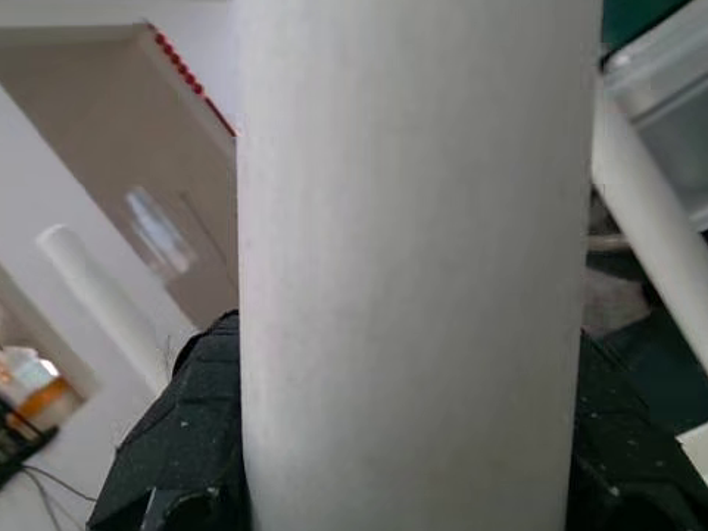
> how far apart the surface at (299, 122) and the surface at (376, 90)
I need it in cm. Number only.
0.8
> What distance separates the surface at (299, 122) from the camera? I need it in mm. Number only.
55
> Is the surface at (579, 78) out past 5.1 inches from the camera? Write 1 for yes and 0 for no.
0
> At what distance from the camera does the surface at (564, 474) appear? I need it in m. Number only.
0.063
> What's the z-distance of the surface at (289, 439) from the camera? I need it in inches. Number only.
2.3
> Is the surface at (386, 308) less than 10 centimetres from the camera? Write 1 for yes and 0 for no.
1
